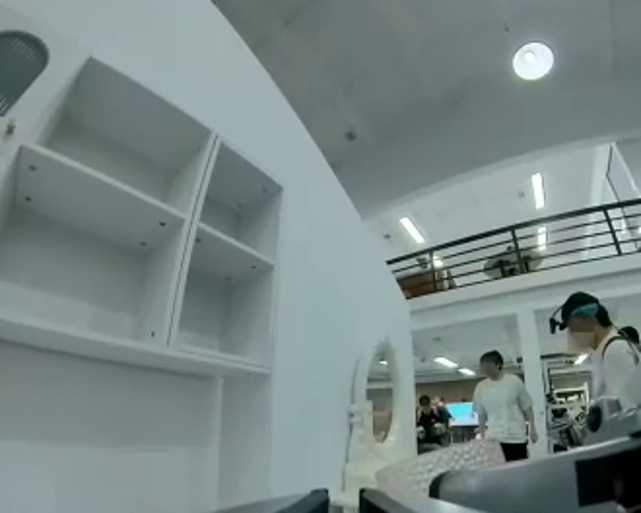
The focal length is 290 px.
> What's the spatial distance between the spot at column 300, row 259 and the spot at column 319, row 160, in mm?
794 millimetres.
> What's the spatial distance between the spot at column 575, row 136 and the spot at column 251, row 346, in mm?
5563 millimetres.
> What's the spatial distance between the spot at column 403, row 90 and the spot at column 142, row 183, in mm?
4851 millimetres.
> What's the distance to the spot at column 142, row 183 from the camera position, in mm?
879 millimetres.
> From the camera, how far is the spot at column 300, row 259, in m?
1.40 metres.
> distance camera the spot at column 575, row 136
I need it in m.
3.76 metres.
